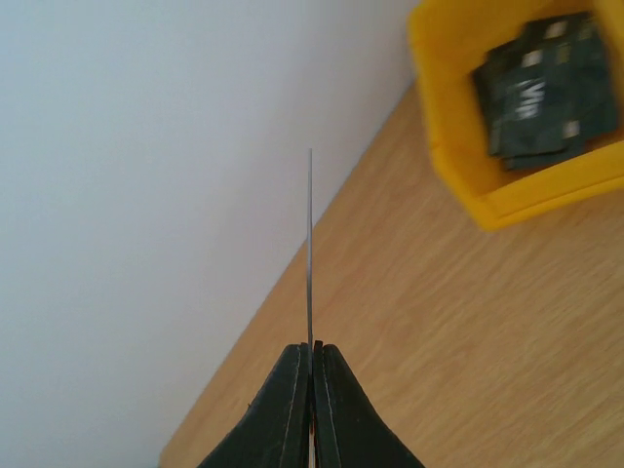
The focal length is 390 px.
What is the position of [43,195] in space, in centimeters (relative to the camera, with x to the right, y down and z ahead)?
(-22.4, -3.0, 32.0)

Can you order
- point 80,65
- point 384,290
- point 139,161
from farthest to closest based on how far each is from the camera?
1. point 384,290
2. point 139,161
3. point 80,65

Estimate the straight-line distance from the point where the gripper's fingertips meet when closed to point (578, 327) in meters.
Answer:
0.23

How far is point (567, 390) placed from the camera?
0.812 ft

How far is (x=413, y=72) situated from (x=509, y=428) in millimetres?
326

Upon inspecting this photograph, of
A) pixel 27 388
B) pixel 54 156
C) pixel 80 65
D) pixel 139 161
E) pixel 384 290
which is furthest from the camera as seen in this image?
pixel 27 388

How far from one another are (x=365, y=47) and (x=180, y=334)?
0.41 meters

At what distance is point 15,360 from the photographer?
0.42m

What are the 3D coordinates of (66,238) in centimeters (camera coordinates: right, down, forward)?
(-22.5, 0.7, 35.3)

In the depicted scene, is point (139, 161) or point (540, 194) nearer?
point (540, 194)

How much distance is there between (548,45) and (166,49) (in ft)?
0.94

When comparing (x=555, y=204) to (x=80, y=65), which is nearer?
(x=555, y=204)

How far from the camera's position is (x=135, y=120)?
0.31 m

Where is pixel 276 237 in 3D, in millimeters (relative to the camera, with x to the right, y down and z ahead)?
(-39, 7, 464)

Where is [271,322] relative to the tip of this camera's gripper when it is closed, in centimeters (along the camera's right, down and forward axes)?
(-5.1, 8.8, 41.6)

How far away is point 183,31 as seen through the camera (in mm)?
284

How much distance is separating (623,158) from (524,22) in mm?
150

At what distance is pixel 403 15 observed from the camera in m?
0.34

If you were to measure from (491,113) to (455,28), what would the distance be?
0.238 ft

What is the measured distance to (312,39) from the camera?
32.7cm

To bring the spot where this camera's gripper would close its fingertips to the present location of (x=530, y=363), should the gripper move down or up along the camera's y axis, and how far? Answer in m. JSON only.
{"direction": "down", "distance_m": 0.059}

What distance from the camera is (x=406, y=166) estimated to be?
381 millimetres

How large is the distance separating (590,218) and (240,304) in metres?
0.40

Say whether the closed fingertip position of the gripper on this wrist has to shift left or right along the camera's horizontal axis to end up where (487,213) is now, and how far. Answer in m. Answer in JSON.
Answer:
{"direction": "right", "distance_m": 0.125}

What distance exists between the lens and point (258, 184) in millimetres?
403

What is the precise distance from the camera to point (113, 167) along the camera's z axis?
0.33 meters
